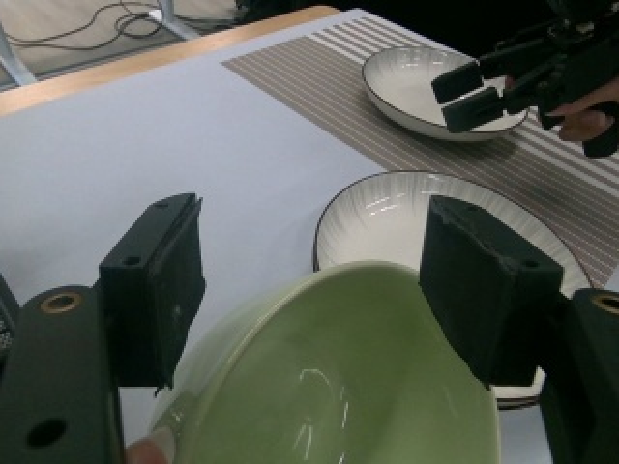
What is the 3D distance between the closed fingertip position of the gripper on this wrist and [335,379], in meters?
0.088

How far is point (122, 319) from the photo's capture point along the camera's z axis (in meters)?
0.074

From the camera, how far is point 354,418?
0.180 metres

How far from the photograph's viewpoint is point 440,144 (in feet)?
1.440

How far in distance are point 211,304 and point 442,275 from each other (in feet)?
0.677

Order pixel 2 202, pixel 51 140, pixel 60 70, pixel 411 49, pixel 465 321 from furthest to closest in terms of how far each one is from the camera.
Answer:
pixel 60 70 → pixel 411 49 → pixel 51 140 → pixel 2 202 → pixel 465 321

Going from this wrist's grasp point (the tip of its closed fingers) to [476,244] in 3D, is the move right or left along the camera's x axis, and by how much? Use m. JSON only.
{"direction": "right", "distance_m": 0.030}

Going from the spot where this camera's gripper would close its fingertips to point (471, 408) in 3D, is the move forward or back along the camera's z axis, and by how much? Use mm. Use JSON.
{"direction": "forward", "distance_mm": 40}

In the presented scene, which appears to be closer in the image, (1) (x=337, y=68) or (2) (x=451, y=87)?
(2) (x=451, y=87)

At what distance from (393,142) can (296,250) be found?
0.181m

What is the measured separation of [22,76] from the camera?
1.521 meters

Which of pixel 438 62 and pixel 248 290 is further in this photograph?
pixel 438 62

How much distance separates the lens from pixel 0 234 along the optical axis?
0.954 ft

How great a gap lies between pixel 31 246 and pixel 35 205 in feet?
0.141

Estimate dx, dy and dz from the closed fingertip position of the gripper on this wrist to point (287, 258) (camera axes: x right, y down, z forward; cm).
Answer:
(-2.0, 1.8, 19.9)

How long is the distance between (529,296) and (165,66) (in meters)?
0.502

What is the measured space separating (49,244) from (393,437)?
0.263 m

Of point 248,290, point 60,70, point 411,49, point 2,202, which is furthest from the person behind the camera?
point 60,70

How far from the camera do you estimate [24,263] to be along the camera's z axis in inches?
10.91

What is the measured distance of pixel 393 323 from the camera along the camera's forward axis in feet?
0.517

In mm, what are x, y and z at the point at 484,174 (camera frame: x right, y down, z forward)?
(168, -55, 412)

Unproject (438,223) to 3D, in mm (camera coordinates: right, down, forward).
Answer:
(30, -2, 99)

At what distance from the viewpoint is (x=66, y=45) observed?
1796 millimetres

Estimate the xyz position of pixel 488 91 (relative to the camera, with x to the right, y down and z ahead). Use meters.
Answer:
(0.133, -0.105, 0.319)

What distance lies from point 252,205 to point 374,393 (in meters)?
0.204

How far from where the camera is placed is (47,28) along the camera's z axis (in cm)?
188.5

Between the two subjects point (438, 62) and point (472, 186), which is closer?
point (472, 186)
